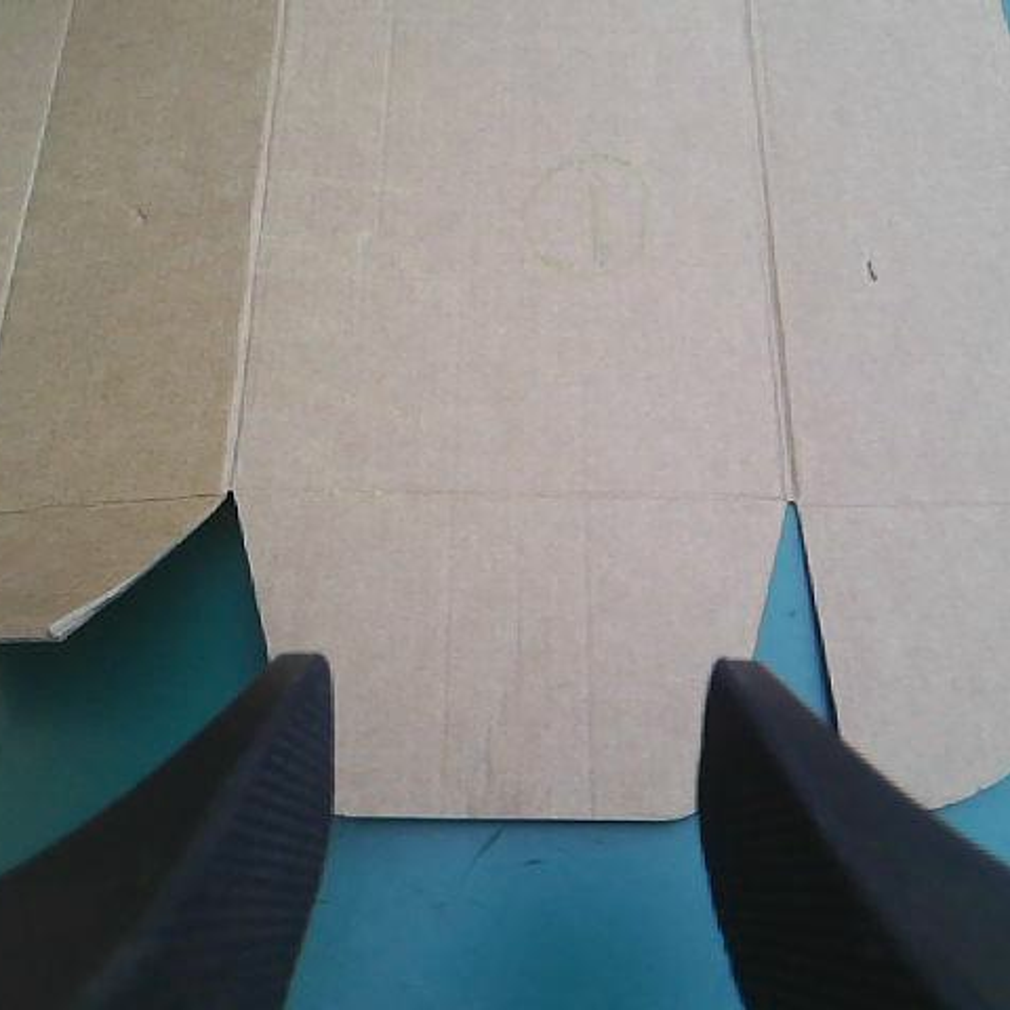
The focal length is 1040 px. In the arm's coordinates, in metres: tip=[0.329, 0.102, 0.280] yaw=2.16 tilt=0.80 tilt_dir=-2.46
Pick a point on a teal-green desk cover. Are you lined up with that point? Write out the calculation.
Teal-green desk cover: pixel (468, 916)
Where the gripper would land if lowered straight down: (566, 852)
Gap right in the image ≈ -0.028 m
Gap up in the image ≈ -0.017 m
Image right, in the arm's axes = (cos(yaw), sin(yaw)) = (cos(2.16), sin(2.16)) = (-0.556, 0.831)
Image up, in the arm's axes = (-sin(yaw), cos(yaw)) = (-0.831, -0.556)
Move = gap right × image right + gap up × image up = -0.028 × (-0.556, 0.831) + (-0.017) × (-0.831, -0.556) = (0.030, -0.014) m
Target = tip + move = (0.329, 0.102) + (0.030, -0.014) = (0.359, 0.088) m
Length of the move = √(0.030² + (-0.014)²) = 0.033 m
Lined up (within 0.02 m)? 0.033 ≥ 0.02, so no
